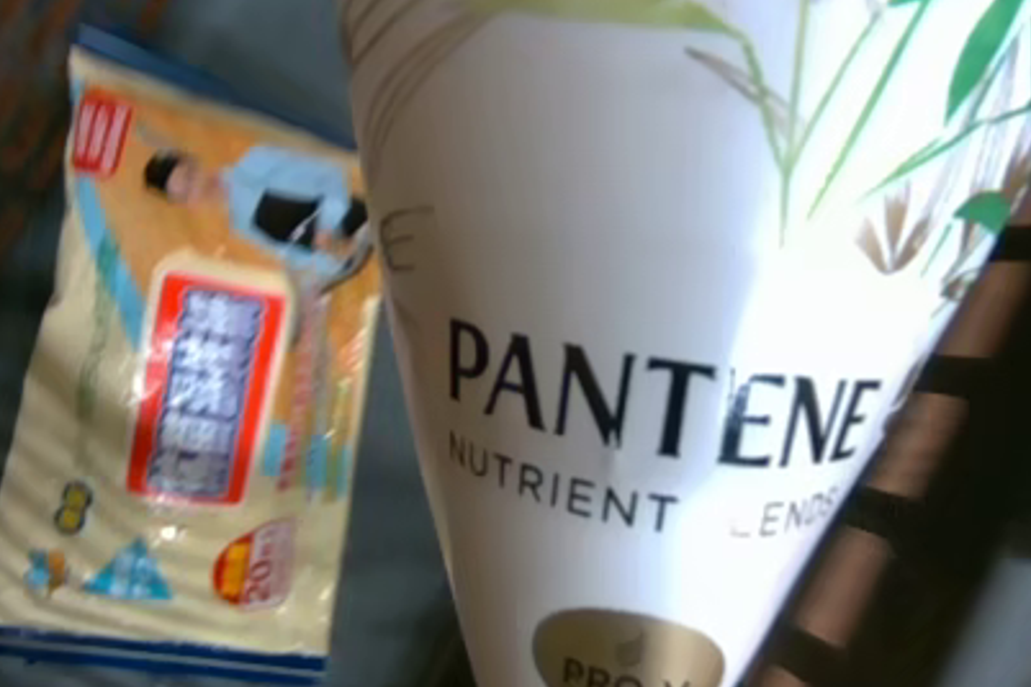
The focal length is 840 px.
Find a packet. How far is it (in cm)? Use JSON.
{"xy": [160, 557], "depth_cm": 31.9}
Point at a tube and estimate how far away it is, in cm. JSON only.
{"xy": [613, 289], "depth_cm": 5.4}
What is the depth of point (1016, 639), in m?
0.151
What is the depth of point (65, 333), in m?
0.303
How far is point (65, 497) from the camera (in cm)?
31.1
